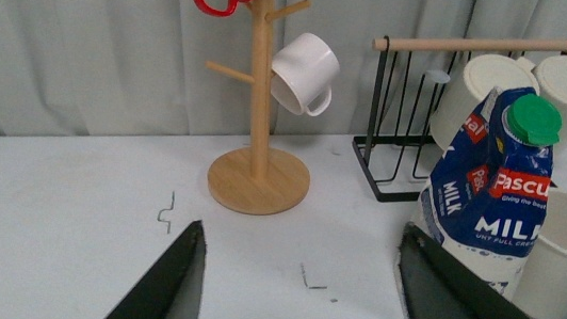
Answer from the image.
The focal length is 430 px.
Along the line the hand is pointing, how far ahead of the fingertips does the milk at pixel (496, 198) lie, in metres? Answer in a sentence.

The fingertips would draw even with the milk at pixel (496, 198) after a forward move of 0.132 m.

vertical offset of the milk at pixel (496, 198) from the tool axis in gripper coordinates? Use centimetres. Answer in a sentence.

The TCP, moving up or down in the end effector's frame to center on the milk at pixel (496, 198), needs to go 9.8 cm down.

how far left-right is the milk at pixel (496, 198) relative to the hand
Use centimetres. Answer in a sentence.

The lateral shift required before the jaws line up with the milk at pixel (496, 198) is 14.2 cm to the right.

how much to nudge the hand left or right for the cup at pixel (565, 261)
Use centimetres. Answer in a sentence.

Seen from the wrist camera, the cup at pixel (565, 261) is offset from the fingertips by 22.9 cm to the right.

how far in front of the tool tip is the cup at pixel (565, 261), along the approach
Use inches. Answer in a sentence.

Depth-wise, along the approach, the cup at pixel (565, 261) lies in front of the fingers by 6.0 in.

